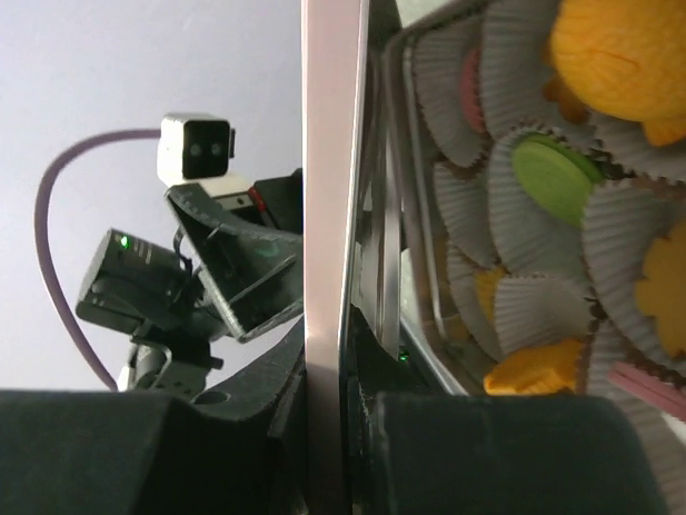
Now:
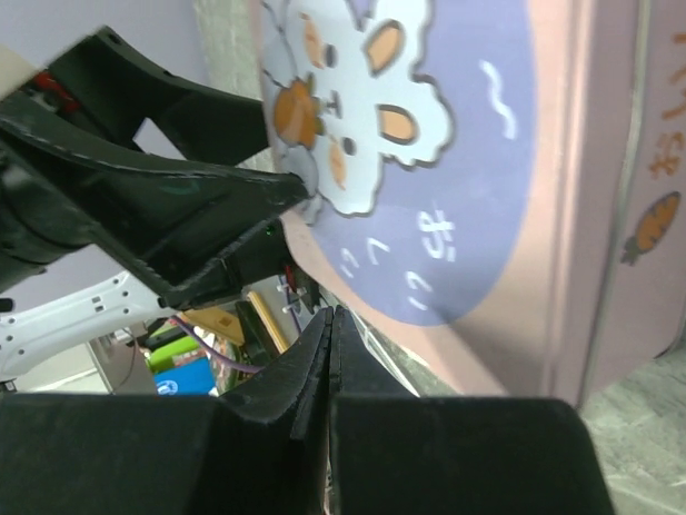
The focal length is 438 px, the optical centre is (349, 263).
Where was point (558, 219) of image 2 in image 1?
out of view
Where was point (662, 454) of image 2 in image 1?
out of view
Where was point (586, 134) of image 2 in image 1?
out of view
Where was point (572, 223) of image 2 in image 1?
out of view
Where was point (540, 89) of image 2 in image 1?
out of view
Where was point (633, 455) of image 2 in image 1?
out of view
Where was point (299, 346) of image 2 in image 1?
on the gripper
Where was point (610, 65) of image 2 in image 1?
out of view
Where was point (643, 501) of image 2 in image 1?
out of view
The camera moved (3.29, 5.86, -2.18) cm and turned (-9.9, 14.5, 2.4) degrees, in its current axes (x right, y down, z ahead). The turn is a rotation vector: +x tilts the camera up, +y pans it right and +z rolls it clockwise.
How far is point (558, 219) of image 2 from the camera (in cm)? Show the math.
Match in image 1: out of view, so can't triangulate
Depth by eye ≈ 9.2 cm
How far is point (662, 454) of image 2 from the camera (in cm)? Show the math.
Match in image 1: out of view, so can't triangulate
Depth by eye ≈ 15.9 cm
